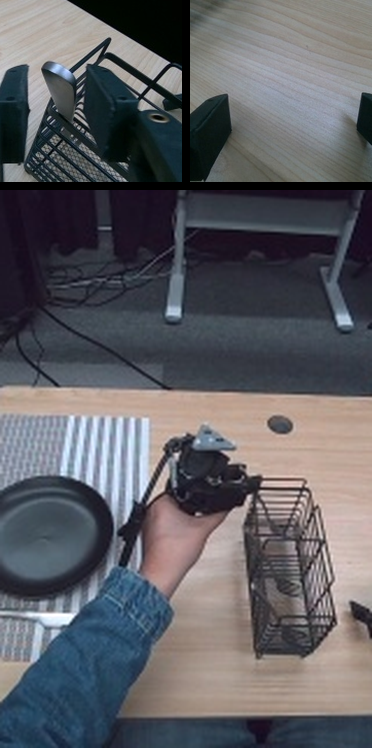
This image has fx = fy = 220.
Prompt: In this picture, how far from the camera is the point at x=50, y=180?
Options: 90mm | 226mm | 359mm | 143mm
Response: 226mm

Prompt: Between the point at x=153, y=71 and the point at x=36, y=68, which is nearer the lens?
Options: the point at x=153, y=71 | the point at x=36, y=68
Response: the point at x=36, y=68

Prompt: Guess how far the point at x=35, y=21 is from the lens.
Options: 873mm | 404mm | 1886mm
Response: 404mm

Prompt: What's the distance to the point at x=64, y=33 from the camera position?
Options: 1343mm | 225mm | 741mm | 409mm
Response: 409mm

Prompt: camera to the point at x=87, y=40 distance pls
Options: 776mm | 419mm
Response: 419mm

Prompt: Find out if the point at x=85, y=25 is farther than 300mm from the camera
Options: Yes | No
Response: Yes

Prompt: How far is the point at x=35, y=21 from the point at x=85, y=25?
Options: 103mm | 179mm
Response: 103mm

